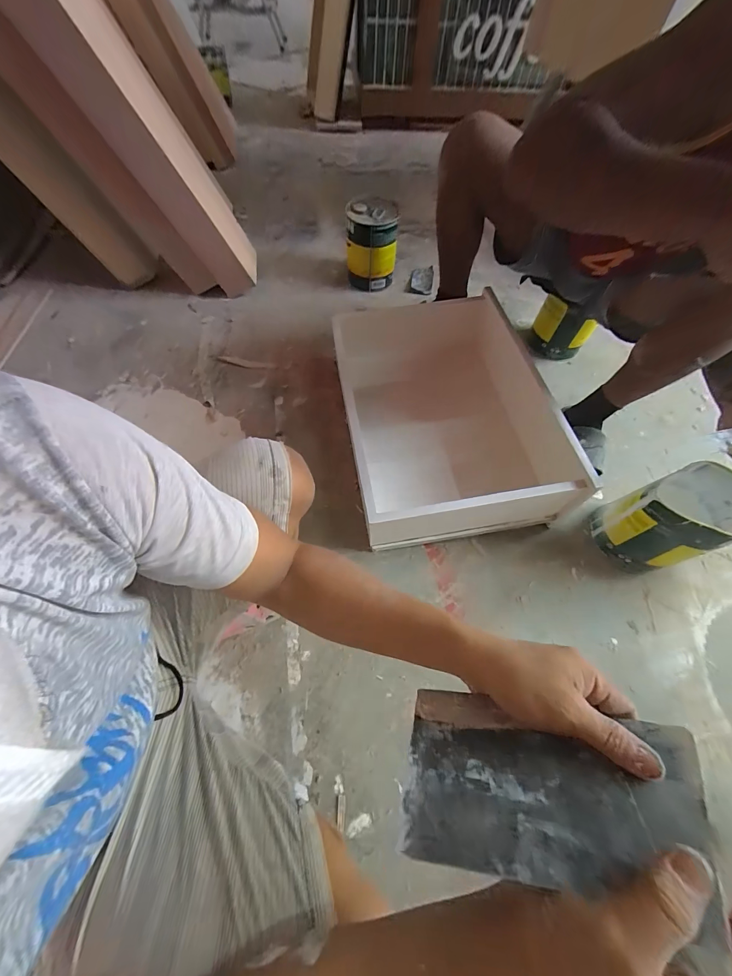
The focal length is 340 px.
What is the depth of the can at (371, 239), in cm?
108.4
